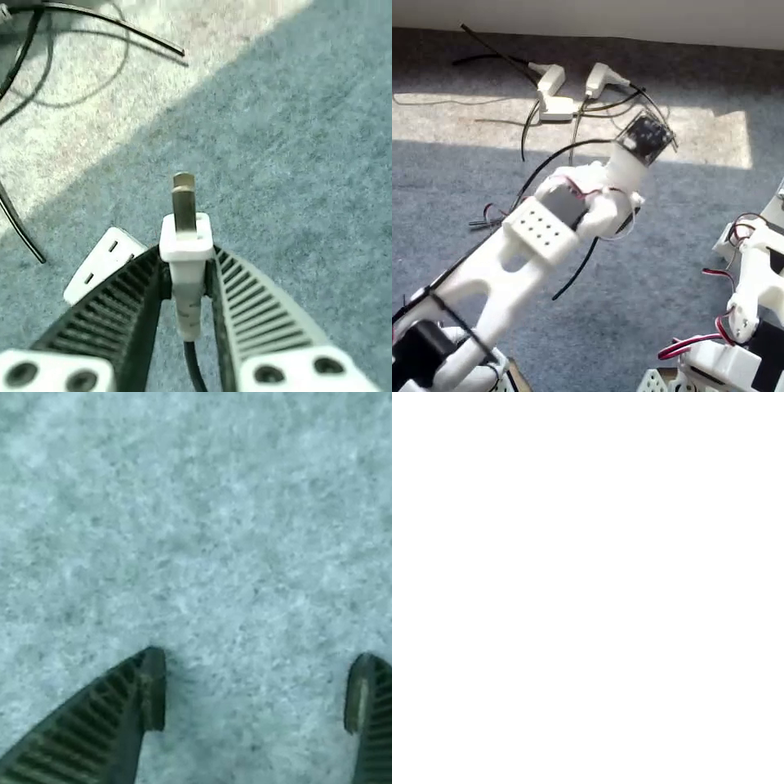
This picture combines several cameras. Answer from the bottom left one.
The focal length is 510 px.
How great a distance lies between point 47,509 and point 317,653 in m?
0.070

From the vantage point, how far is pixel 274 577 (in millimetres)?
115

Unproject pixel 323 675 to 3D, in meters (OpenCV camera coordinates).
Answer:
(0.030, 0.020, 0.120)

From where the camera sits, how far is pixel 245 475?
11.0 centimetres

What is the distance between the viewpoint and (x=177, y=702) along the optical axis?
0.124 metres

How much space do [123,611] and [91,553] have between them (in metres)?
0.015

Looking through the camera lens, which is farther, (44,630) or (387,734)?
(44,630)

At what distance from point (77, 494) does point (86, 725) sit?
0.050 m

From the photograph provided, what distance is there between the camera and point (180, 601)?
0.387 feet

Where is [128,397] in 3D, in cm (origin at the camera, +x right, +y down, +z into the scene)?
(-1.4, -4.1, 10.8)

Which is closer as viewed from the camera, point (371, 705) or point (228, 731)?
point (371, 705)

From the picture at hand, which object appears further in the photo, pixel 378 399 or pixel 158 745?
pixel 158 745

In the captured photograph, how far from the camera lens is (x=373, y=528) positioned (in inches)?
4.38

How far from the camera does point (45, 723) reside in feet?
0.317

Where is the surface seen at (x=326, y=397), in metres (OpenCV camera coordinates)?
(0.027, -0.040, 0.105)

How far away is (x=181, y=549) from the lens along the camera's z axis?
0.115 m

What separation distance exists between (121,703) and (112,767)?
0.63 inches

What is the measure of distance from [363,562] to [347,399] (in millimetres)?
35

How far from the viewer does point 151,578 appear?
0.117 metres

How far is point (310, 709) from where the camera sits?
0.402ft
